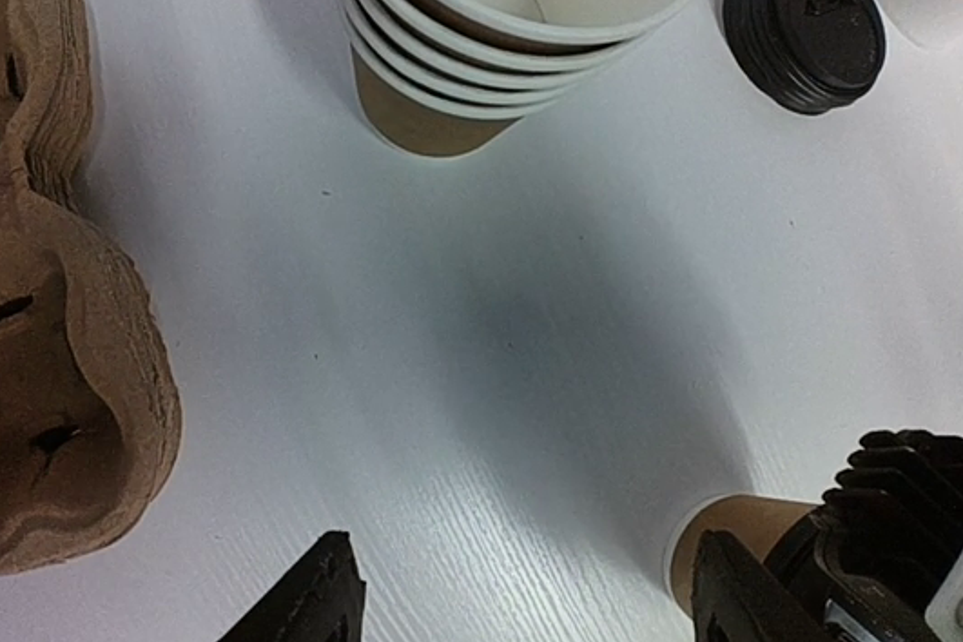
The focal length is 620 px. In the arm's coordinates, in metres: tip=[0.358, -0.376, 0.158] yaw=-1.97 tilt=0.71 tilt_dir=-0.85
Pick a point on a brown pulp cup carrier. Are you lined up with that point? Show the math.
Brown pulp cup carrier: pixel (71, 385)
Going straight down, the gripper lands at: (400, 446)
Gap right in the picture ≈ -0.120 m
Gap up in the picture ≈ 0.019 m
Picture right, in the arm's axes = (cos(yaw), sin(yaw)) = (cos(-1.97), sin(-1.97)) = (-0.389, -0.921)
Picture up, in the arm's axes = (-sin(yaw), cos(yaw)) = (0.921, -0.389)
Move = gap right · picture right + gap up · picture up = -0.120 · (-0.389, -0.921) + 0.019 · (0.921, -0.389) = (0.064, 0.103) m
Goal = tip + move = (0.358, -0.376) + (0.064, 0.103) = (0.422, -0.273) m
Length of the move = √(0.064² + 0.103²) = 0.121 m
Lined up (within 0.02 m)? 0.121 ≥ 0.02, so no
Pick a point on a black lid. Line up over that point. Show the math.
Black lid: pixel (800, 17)
Going straight down, the gripper lands at: (400, 446)
Gap right in the picture ≈ 0.182 m
Gap up in the picture ≈ 0.203 m
Picture right, in the arm's axes = (cos(yaw), sin(yaw)) = (cos(-1.97), sin(-1.97)) = (-0.389, -0.921)
Picture up, in the arm's axes = (-sin(yaw), cos(yaw)) = (0.921, -0.389)
Move = gap right · picture right + gap up · picture up = 0.182 · (-0.389, -0.921) + 0.203 · (0.921, -0.389) = (0.116, -0.247) m
Goal = tip + move = (0.358, -0.376) + (0.116, -0.247) = (0.474, -0.623) m
Length of the move = √(0.116² + (-0.247)²) = 0.273 m
Lined up to begin with (within 0.02 m)? 0.273 ≥ 0.02, so no
